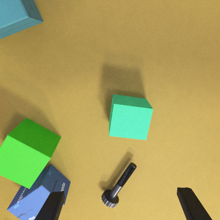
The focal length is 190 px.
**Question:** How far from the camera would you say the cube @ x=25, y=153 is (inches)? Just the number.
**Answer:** 9.3

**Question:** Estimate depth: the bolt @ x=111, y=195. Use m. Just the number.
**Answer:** 0.307

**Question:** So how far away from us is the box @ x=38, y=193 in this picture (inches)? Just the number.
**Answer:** 10.5

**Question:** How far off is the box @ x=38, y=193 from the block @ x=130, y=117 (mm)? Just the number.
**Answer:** 165

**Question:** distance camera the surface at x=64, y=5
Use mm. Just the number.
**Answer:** 235

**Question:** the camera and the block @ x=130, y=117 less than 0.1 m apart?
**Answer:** No

